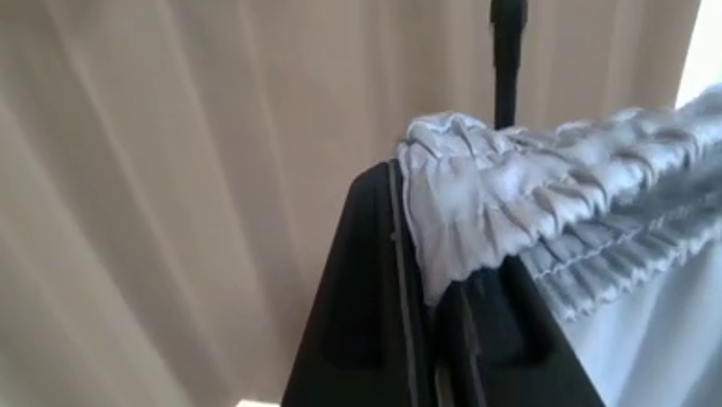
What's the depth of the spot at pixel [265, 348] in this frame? About 39.9 inches.
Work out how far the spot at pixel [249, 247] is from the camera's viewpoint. About 34.4 inches.
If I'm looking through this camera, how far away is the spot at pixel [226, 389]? About 40.9 inches.
